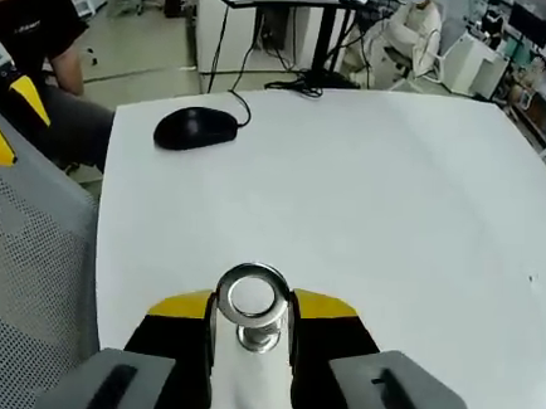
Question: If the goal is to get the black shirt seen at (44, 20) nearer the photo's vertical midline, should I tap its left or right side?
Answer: Left

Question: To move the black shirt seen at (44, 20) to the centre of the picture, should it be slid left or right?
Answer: Right

